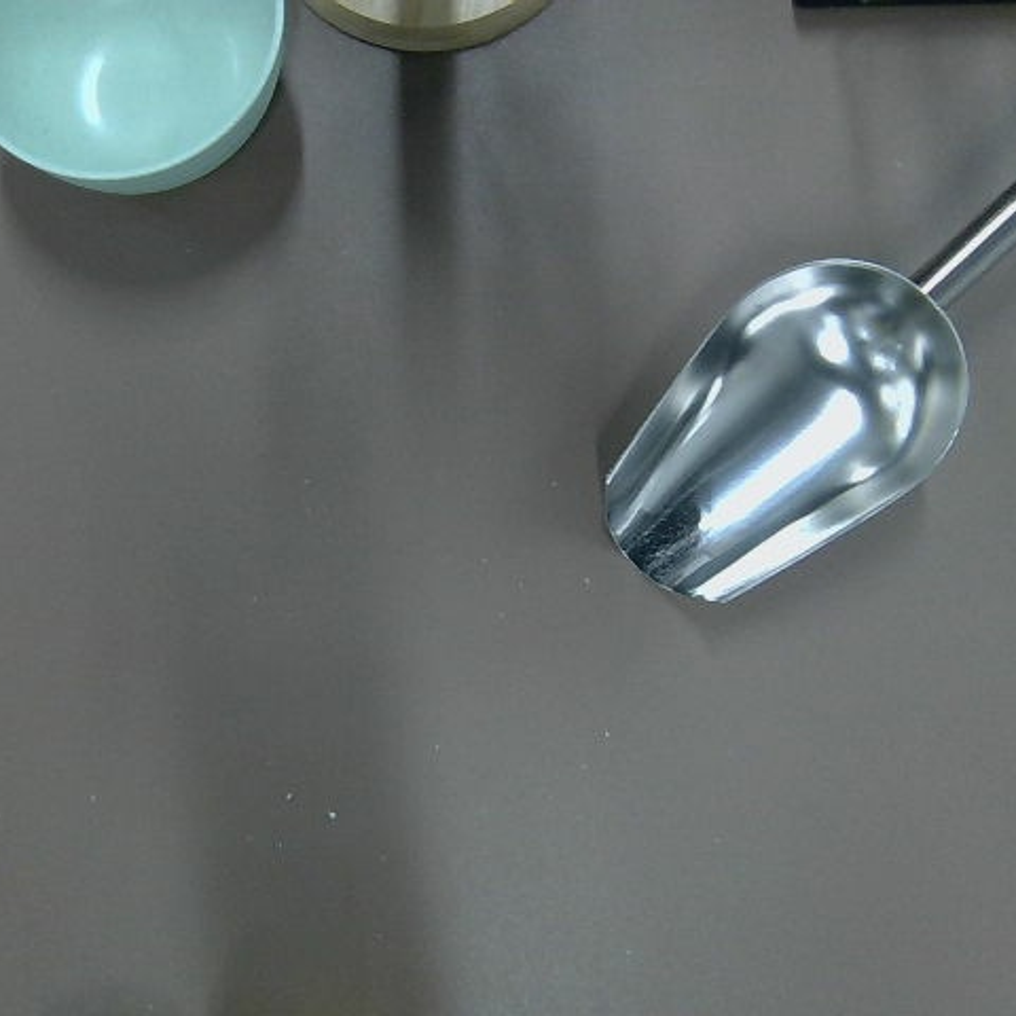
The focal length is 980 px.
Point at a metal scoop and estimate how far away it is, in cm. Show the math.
Pixel: (818, 403)
Edges: (820, 261), (944, 453)
Size in pixels = sqrt((944 - 820)^2 + (453 - 261)^2) = 229 px
Real size ≈ 8.8 cm
Distance = focal length * real size / size in pixels = 980 * 8.8 / 229 = 37.7 cm
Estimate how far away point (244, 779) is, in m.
0.406
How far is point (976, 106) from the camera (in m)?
0.421
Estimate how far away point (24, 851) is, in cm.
40.7
